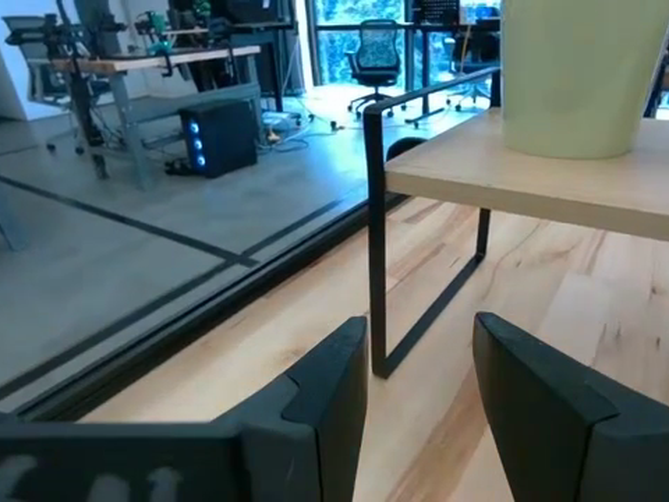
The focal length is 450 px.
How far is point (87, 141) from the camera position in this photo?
347.0 centimetres

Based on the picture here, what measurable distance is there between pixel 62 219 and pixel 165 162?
0.880m

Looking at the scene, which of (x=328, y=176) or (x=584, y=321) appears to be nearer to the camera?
(x=584, y=321)

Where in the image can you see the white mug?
[581,77]

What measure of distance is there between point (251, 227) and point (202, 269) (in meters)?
0.461

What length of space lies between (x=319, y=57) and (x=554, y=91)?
553.2 cm

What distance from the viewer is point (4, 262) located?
2437 mm

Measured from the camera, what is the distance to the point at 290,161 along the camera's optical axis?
12.050 feet

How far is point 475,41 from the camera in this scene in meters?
3.696

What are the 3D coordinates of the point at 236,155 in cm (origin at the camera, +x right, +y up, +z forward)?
(-71.9, 70.9, 344.3)

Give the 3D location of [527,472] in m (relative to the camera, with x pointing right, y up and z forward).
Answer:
(0.033, -0.038, 0.073)

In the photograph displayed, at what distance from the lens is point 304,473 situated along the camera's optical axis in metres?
0.053

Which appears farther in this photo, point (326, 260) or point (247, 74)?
point (247, 74)

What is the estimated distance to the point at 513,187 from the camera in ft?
0.698

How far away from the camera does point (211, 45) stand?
3.420m

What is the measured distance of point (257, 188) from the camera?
316.8 centimetres

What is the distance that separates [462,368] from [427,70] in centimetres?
464.1

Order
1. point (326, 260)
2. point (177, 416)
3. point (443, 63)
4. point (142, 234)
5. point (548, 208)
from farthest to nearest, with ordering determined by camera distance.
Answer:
point (443, 63)
point (142, 234)
point (326, 260)
point (177, 416)
point (548, 208)
